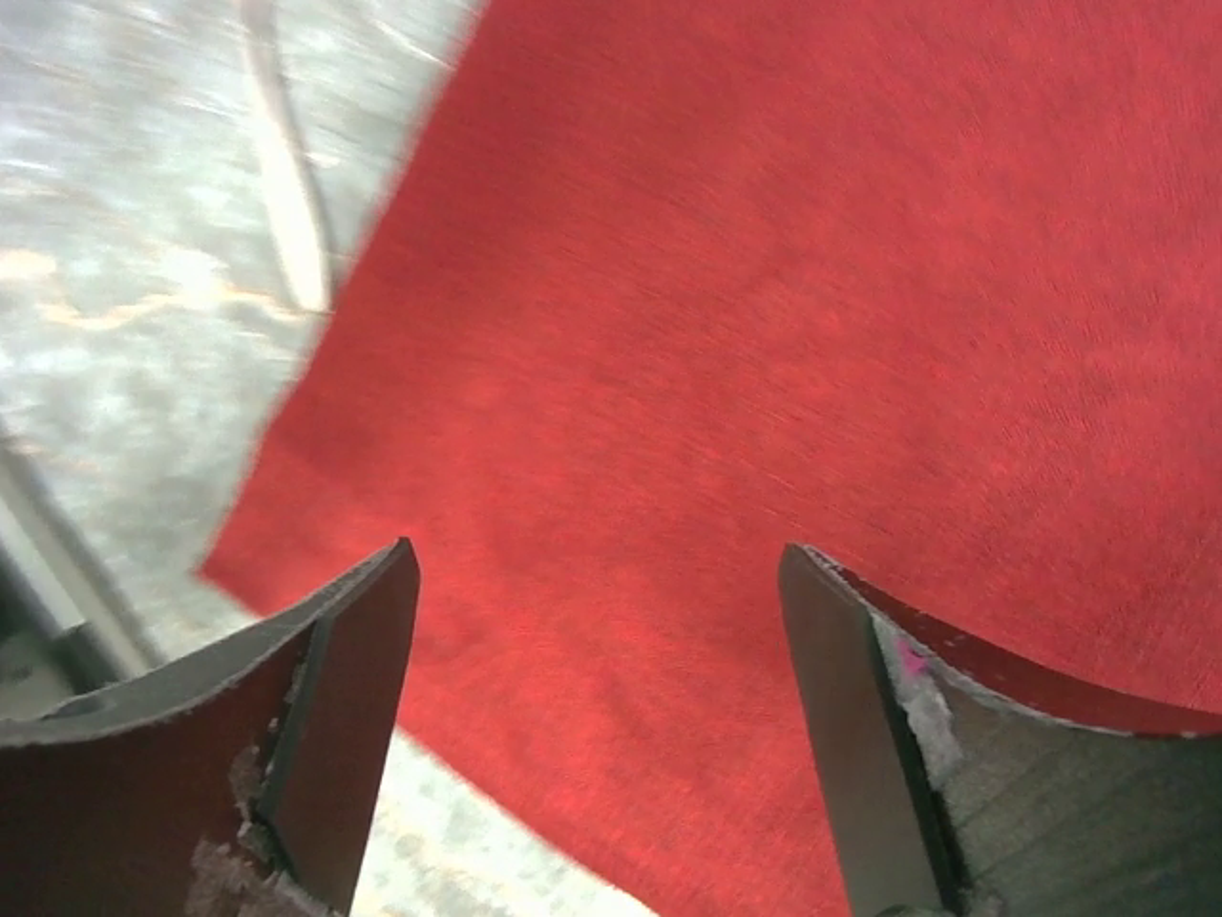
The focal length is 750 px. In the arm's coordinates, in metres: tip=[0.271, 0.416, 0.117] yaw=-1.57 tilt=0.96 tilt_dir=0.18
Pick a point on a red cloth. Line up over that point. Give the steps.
Red cloth: at (728, 277)
Where the gripper would land: (679, 545)
Gap right in the image ≈ 0.018 m
Gap up in the image ≈ 0.088 m
Image right, in the arm's axes = (cos(yaw), sin(yaw)) = (cos(-1.57), sin(-1.57)) = (0.001, -1.000)
Image up, in the arm's axes = (-sin(yaw), cos(yaw)) = (1.000, 0.001)
Move = gap right * image right + gap up * image up = 0.018 * (0.001, -1.000) + 0.088 * (1.000, 0.001) = (0.088, -0.018) m
New position = tip + move = (0.271, 0.416) + (0.088, -0.018) = (0.359, 0.398) m
Length of the move = sqrt(0.088^2 + (-0.018)^2) = 0.090 m
Lined up before the move (within 0.02 m)? 0.090 >= 0.02, so no
